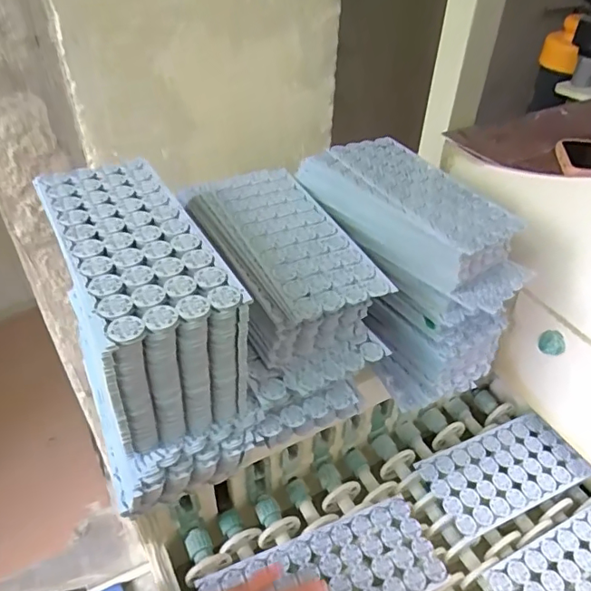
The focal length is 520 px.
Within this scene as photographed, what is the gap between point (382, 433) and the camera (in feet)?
1.843

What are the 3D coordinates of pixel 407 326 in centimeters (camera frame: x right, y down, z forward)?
(9.9, 2.8, 45.9)

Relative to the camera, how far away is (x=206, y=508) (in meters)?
0.479

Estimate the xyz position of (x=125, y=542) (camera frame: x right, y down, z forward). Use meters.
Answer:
(-0.452, 0.657, 1.378)

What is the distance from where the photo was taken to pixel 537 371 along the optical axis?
552 millimetres

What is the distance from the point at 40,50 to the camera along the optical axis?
1.920 feet

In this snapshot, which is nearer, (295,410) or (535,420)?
(295,410)

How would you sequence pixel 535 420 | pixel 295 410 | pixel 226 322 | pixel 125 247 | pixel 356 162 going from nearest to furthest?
pixel 226 322, pixel 125 247, pixel 295 410, pixel 356 162, pixel 535 420

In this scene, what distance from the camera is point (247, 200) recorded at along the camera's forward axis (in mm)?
462

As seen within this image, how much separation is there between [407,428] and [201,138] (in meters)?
0.461

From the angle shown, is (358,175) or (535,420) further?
(535,420)

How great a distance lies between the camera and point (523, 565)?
44.8cm

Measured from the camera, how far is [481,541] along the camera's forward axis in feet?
1.595

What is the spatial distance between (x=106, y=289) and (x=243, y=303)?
0.255ft

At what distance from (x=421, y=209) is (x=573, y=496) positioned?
0.332 meters

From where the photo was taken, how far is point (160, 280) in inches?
11.89

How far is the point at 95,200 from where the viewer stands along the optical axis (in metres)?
0.372

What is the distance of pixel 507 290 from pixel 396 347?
0.382ft

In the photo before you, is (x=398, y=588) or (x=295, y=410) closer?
(x=295, y=410)

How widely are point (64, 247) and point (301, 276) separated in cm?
16.1

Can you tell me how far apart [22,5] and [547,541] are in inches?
28.93

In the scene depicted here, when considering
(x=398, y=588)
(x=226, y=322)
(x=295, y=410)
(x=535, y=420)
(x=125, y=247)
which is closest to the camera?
(x=226, y=322)

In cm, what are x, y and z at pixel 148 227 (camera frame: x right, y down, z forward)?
(-9.8, -4.6, 34.5)
